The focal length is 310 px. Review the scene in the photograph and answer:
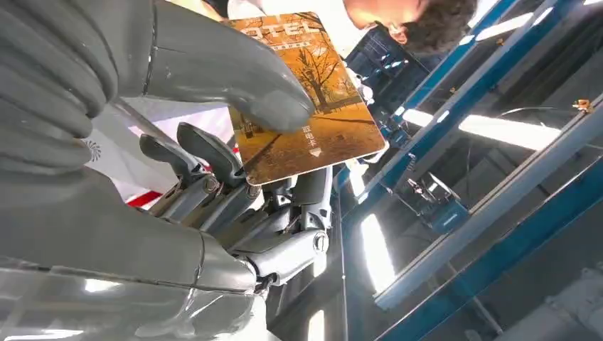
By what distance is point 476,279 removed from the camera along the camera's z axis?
199.0 cm

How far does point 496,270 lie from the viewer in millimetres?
1952

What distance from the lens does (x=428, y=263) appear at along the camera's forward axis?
7.839ft

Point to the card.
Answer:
(337, 118)

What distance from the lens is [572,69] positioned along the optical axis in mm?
3006

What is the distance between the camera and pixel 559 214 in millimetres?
1802
